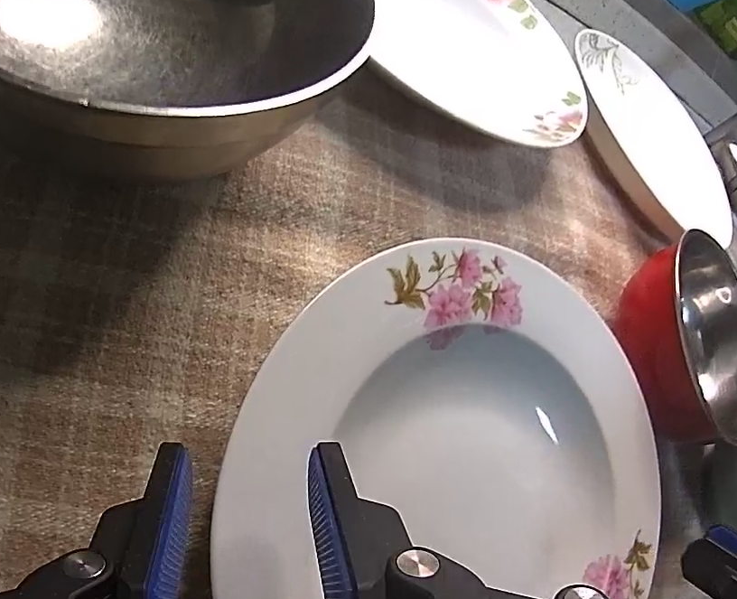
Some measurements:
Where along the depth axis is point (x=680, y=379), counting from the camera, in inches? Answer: 8.8
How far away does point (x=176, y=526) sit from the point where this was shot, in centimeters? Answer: 9.3
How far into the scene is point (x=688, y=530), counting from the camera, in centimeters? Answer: 27.5
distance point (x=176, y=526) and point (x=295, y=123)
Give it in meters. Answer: 0.106
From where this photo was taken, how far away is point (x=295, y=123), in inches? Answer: 5.7
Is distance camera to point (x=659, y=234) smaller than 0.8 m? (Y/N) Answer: Y.
